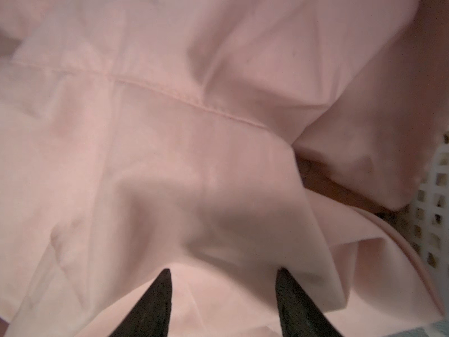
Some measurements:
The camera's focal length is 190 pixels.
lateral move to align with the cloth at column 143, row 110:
left by 3.6 cm
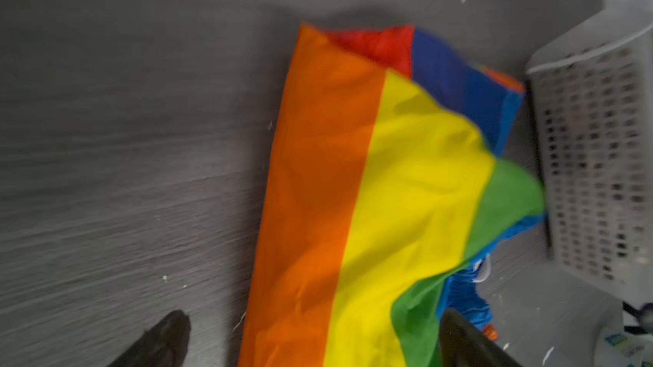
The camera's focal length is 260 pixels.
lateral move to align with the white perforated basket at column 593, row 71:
right by 29.9 cm
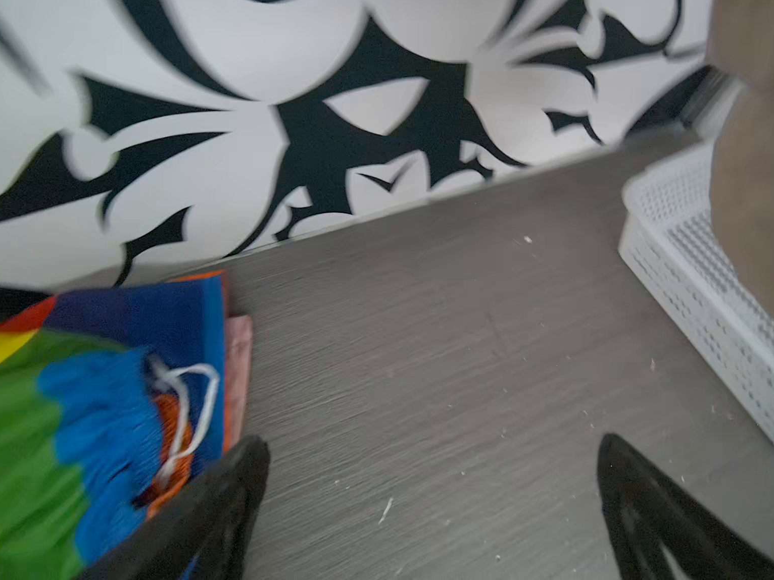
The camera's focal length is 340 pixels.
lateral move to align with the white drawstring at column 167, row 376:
left by 22.7 cm
